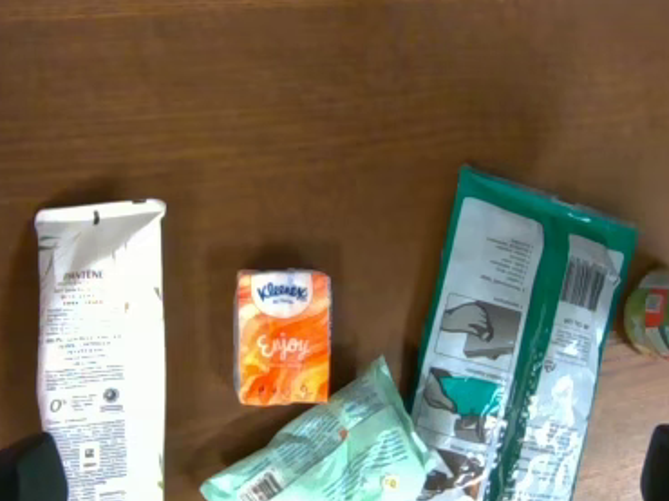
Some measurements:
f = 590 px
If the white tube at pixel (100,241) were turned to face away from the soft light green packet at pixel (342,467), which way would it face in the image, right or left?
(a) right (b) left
b
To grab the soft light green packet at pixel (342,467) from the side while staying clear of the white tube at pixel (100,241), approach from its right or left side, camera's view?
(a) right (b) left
a
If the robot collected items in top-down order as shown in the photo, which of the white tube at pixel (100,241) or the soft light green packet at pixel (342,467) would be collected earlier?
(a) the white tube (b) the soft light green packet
a
